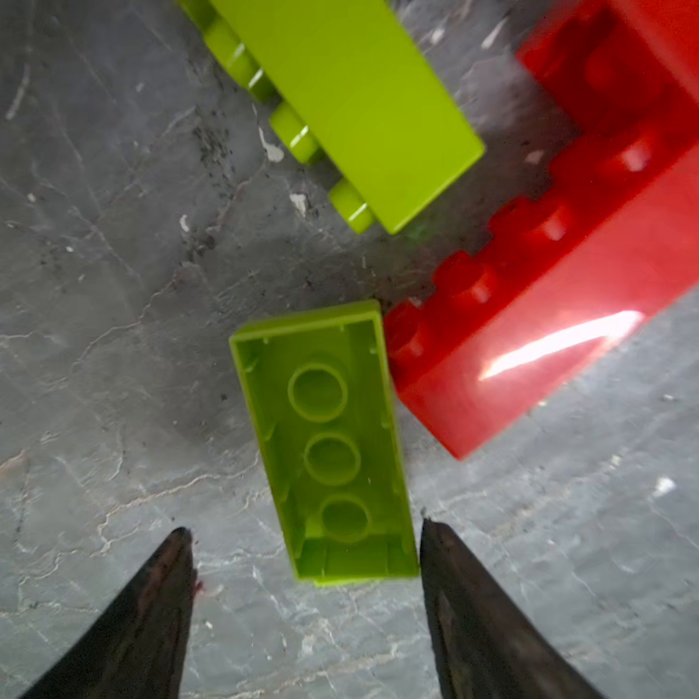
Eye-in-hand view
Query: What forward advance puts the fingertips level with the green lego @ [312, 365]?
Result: approximately 11 millimetres
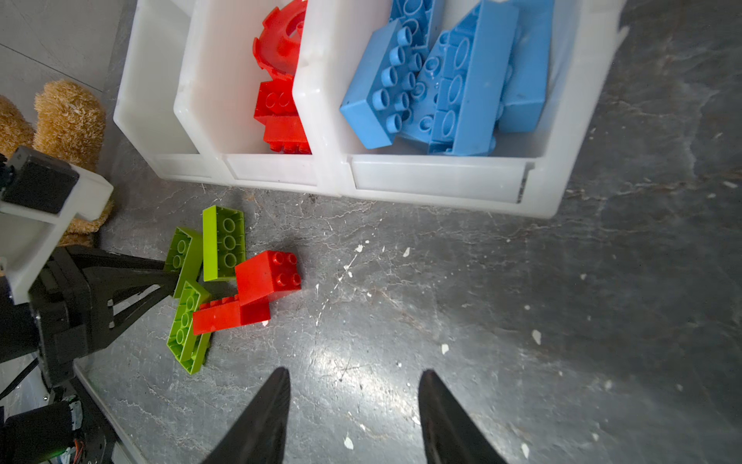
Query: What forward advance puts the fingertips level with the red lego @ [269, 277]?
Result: approximately 98 millimetres
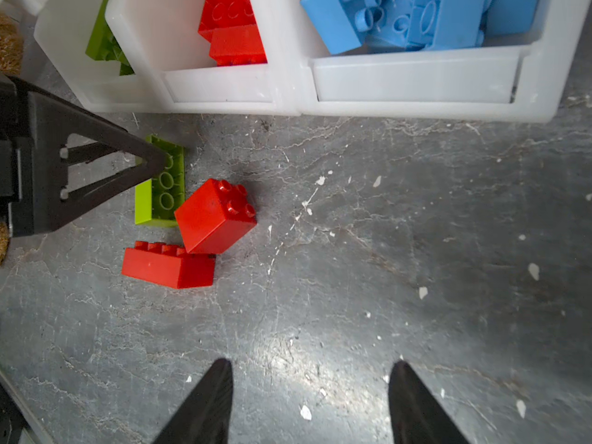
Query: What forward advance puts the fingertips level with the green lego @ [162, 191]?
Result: approximately 153 millimetres
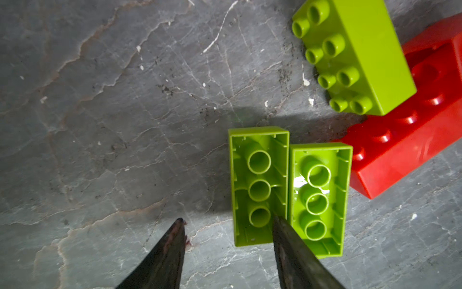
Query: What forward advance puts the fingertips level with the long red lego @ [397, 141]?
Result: approximately 13 millimetres
